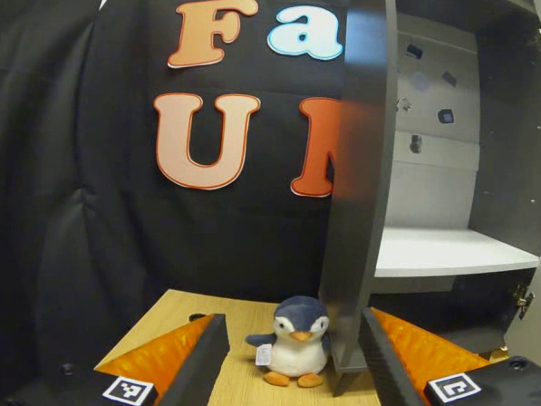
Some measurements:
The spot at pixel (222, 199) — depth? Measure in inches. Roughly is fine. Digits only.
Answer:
32
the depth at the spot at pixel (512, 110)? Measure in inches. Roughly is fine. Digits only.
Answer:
18
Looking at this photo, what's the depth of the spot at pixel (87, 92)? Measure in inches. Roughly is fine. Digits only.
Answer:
28
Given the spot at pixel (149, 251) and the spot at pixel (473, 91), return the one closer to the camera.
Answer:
spot at pixel (473, 91)
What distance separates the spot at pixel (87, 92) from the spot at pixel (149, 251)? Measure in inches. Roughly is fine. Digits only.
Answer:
24
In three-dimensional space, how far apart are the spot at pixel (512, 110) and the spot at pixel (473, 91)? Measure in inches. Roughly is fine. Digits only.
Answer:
6
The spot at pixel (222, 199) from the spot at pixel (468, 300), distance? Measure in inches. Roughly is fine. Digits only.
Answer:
28
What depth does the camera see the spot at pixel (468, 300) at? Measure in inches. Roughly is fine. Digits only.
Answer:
22
